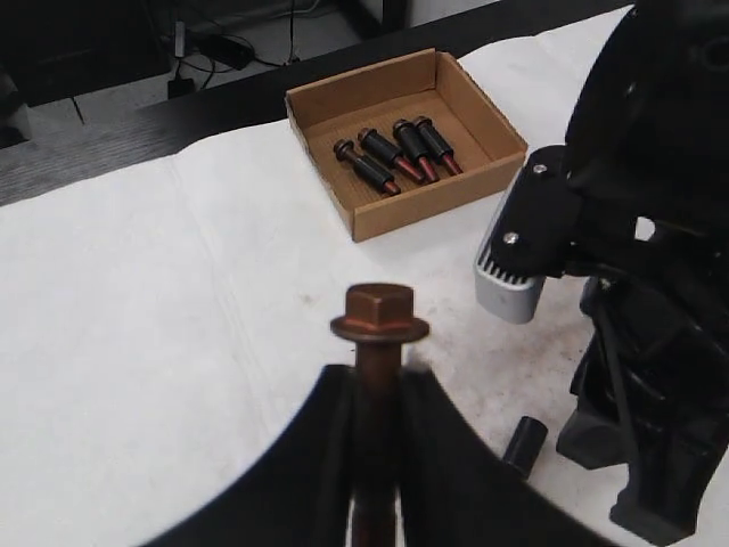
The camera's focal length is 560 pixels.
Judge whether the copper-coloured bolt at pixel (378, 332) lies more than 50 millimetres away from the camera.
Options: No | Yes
Yes
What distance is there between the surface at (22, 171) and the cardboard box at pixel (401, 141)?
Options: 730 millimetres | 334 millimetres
334 millimetres
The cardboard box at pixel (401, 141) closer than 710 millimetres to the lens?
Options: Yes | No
Yes
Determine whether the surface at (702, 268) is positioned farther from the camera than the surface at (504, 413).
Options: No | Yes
No
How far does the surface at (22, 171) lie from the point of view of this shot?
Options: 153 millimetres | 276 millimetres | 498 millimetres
498 millimetres
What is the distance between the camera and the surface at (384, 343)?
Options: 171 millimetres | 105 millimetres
105 millimetres
